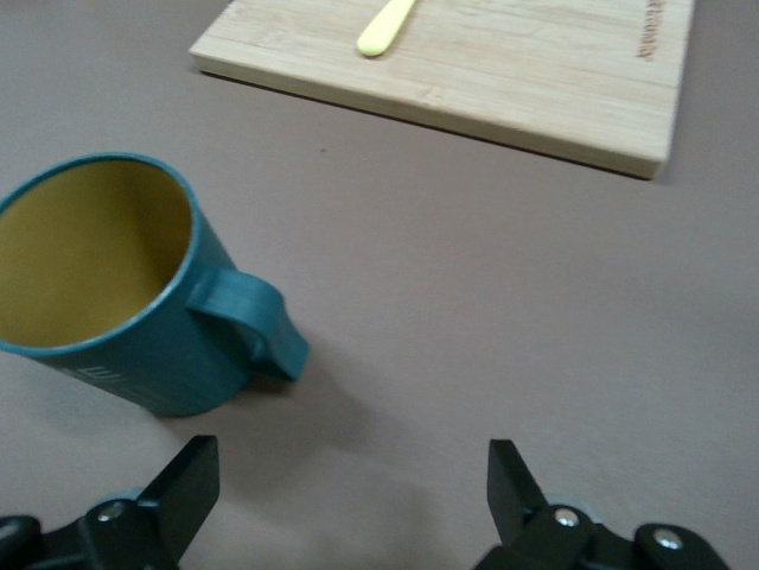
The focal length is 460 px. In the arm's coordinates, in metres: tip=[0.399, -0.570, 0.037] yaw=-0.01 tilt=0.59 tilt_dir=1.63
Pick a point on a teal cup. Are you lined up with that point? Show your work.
Teal cup: at (125, 296)
Where the gripper would land: (366, 479)
Gap right in the picture: about -0.116 m
Gap up in the picture: about 0.081 m
Picture right, in the arm's axes = (cos(yaw), sin(yaw)) = (cos(-0.01), sin(-0.01)) = (1.000, -0.010)
Picture up, in the arm's axes = (-sin(yaw), cos(yaw)) = (0.010, 1.000)
Move = gap right * picture right + gap up * picture up = -0.116 * (1.000, -0.010) + 0.081 * (0.010, 1.000) = (-0.115, 0.082) m
Target = tip + move = (0.399, -0.570) + (-0.115, 0.082) = (0.284, -0.488) m
Distance to move = sqrt((-0.115)^2 + 0.082^2) = 0.141 m
Lined up (within 0.02 m)? 0.141 >= 0.02, so no
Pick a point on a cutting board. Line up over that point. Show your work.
Cutting board: at (573, 80)
Where the gripper would land: (366, 479)
Gap right in the picture: about 0.135 m
Gap up in the picture: about 0.234 m
Picture right, in the arm's axes = (cos(yaw), sin(yaw)) = (cos(-0.01), sin(-0.01)) = (1.000, -0.010)
Picture up, in the arm's axes = (-sin(yaw), cos(yaw)) = (0.010, 1.000)
Move = gap right * picture right + gap up * picture up = 0.135 * (1.000, -0.010) + 0.234 * (0.010, 1.000) = (0.137, 0.233) m
Target = tip + move = (0.399, -0.570) + (0.137, 0.233) = (0.536, -0.337) m
Distance to move = sqrt(0.137^2 + 0.233^2) = 0.270 m
Lined up before the move (within 0.02 m)? 0.270 >= 0.02, so no
